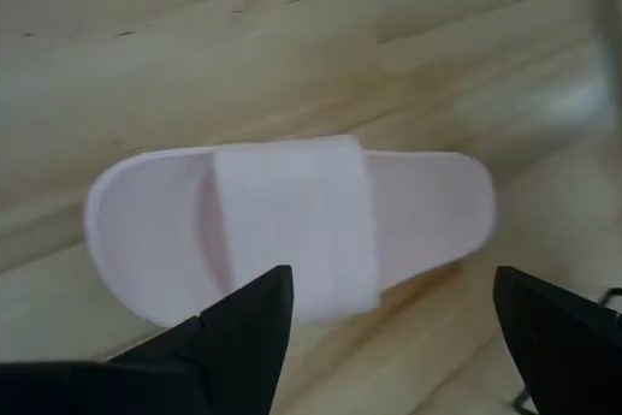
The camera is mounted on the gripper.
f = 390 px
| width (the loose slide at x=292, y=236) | 8.8 cm. |
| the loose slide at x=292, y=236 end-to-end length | 24.8 cm. |
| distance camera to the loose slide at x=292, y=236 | 18.1 cm. |
